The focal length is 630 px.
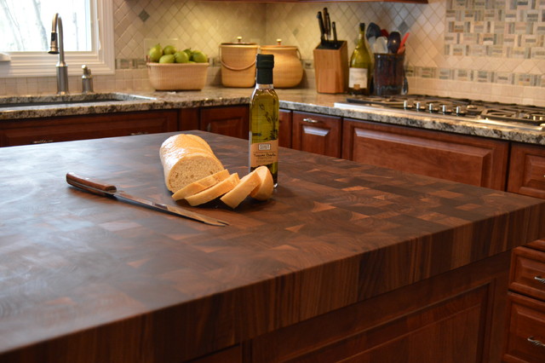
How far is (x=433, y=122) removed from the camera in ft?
8.57

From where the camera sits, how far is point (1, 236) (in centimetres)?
97

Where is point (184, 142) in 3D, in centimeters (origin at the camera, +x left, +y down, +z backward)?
(19, -9, -140)

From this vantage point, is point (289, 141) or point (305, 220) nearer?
point (305, 220)

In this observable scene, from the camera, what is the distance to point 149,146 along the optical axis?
1.79 meters

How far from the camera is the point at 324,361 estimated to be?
0.98m

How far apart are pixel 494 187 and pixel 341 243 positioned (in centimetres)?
167

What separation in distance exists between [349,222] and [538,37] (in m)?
2.34

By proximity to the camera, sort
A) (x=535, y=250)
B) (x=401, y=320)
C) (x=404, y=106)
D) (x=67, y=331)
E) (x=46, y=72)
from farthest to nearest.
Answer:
1. (x=46, y=72)
2. (x=404, y=106)
3. (x=535, y=250)
4. (x=401, y=320)
5. (x=67, y=331)

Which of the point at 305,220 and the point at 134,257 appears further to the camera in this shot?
the point at 305,220

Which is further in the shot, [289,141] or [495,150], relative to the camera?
[289,141]

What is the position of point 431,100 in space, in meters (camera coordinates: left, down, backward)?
(-0.81, -0.41, -3.23)

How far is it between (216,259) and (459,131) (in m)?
1.86

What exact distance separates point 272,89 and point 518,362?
1.74 metres

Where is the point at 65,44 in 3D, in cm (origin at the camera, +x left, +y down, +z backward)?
(119, -78, -364)

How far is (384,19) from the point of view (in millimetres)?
3684

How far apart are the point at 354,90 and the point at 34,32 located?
5.92 feet

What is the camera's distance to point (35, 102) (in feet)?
11.1

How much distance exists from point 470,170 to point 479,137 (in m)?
0.14

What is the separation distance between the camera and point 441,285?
112 cm

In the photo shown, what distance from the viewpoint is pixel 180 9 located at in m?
3.98

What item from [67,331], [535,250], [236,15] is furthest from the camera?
[236,15]

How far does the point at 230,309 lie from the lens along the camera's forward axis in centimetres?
79
